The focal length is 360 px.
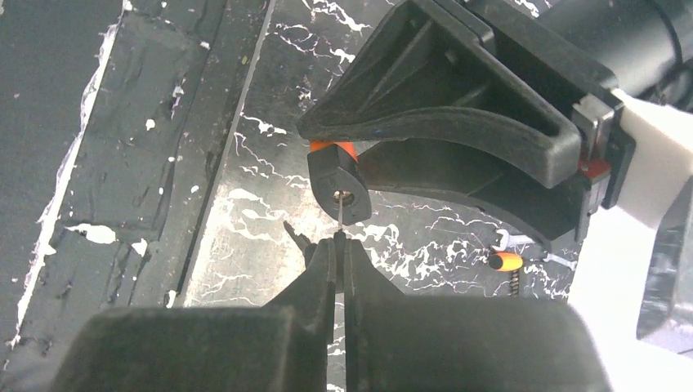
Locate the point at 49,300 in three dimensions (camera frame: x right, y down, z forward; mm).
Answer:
(-212, 72, 250)

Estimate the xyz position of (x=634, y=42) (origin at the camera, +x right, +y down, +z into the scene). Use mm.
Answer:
(100, -55, 123)

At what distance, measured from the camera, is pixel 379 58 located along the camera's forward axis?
0.160 m

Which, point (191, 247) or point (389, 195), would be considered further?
point (389, 195)

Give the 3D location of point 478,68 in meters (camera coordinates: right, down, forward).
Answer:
(0.046, -0.046, 0.122)

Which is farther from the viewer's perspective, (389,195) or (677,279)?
(389,195)

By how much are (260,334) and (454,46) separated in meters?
0.126

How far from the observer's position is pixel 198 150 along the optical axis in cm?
29.4

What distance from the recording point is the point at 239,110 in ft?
0.999

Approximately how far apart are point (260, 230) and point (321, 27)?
0.656 feet

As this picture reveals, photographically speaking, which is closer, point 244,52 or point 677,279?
point 677,279

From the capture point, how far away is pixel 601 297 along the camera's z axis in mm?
653

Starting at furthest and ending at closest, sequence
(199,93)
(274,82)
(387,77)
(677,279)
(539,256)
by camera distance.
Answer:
(539,256) > (274,82) > (199,93) > (387,77) > (677,279)

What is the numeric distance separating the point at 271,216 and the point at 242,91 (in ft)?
0.374

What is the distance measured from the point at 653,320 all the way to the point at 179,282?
0.307 metres

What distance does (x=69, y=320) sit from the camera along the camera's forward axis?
0.259m

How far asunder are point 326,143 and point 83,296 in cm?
23.1

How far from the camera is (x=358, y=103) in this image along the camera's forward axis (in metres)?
0.160

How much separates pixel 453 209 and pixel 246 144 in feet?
0.937

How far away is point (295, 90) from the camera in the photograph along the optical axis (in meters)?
0.328

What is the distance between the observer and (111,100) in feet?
0.831

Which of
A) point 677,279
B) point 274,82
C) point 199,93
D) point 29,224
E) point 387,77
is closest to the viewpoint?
point 677,279

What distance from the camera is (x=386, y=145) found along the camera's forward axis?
0.674ft
